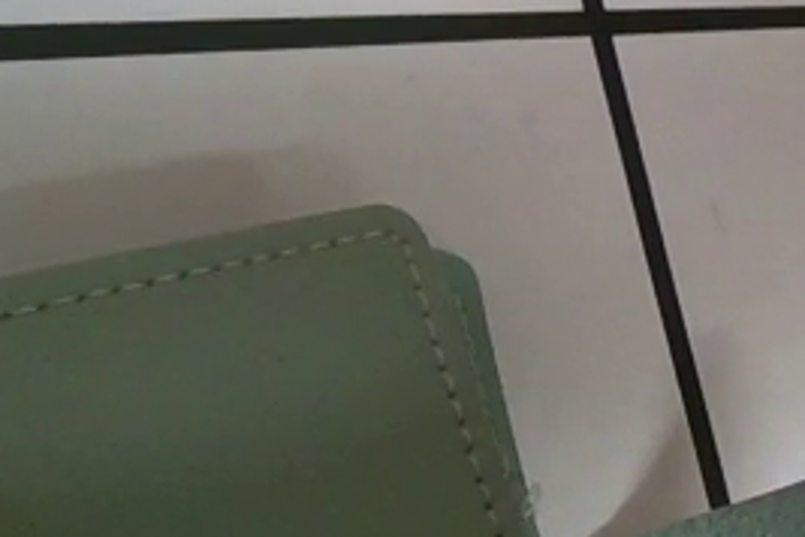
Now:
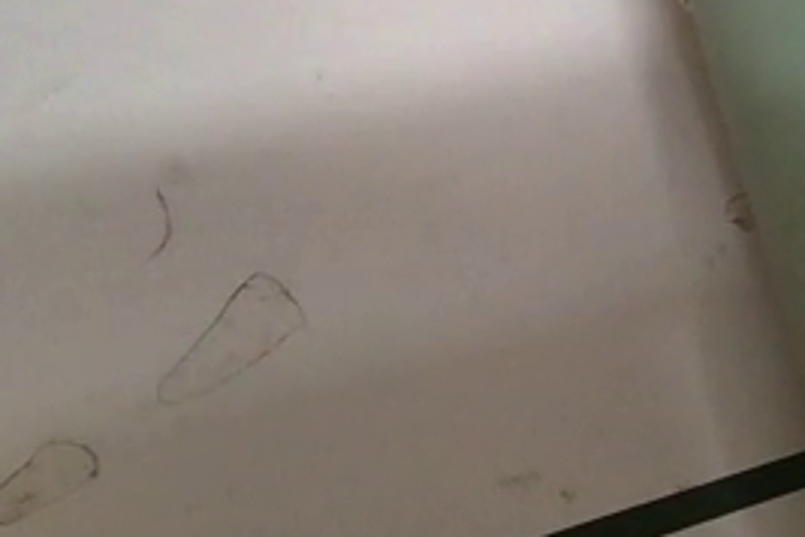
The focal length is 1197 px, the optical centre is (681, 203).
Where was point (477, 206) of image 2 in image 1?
out of view
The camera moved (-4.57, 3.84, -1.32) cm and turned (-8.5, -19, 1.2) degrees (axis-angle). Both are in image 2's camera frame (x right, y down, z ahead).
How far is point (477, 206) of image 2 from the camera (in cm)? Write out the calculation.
In image 1: out of view, so can't triangulate
Depth ~ 12.6 cm
